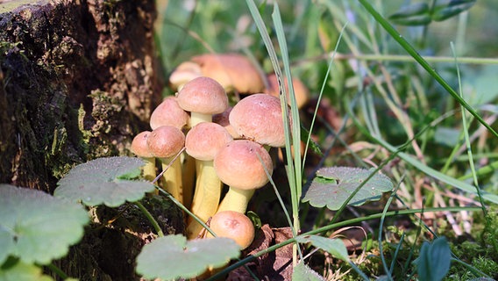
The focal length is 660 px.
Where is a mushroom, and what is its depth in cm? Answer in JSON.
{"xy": [207, 176], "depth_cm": 34.4}
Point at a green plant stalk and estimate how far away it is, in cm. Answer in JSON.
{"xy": [293, 132], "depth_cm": 32.8}
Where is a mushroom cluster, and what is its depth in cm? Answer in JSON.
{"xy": [214, 141], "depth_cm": 32.2}
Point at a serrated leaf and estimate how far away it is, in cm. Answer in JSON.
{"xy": [104, 182], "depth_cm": 29.2}
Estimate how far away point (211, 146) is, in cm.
32.2
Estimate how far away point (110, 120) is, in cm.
38.2
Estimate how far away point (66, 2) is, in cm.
36.2
